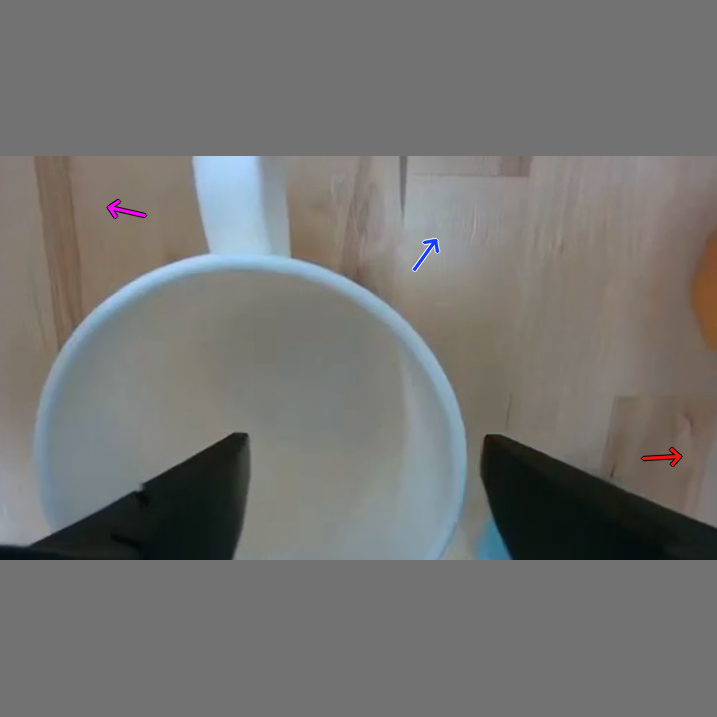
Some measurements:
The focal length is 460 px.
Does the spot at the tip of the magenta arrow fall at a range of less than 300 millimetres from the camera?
yes
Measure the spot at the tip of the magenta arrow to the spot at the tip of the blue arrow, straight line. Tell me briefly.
It's about 139 millimetres.
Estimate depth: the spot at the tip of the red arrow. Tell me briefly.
The depth is 230 millimetres.
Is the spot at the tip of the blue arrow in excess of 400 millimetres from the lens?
no
